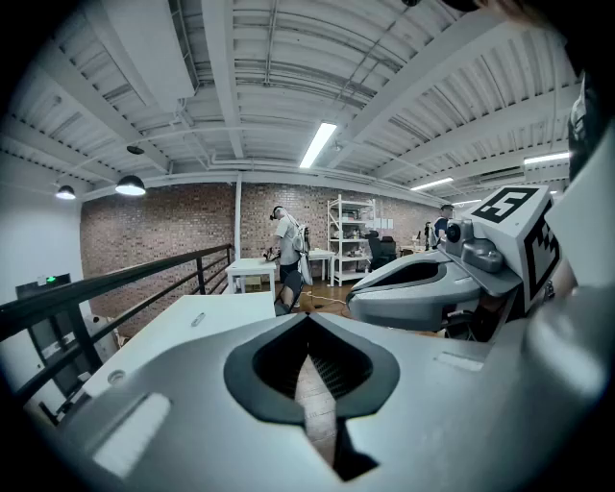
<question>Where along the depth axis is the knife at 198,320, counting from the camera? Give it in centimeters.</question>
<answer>53.1 centimeters</answer>
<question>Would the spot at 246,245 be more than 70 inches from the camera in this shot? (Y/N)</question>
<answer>Y</answer>
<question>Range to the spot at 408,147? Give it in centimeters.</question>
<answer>237.2 centimeters</answer>
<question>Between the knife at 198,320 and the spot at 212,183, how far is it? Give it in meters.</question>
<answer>3.462 meters</answer>
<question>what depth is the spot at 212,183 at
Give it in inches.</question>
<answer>114.8 inches</answer>
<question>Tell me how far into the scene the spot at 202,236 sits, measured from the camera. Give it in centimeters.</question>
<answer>291.1 centimeters</answer>
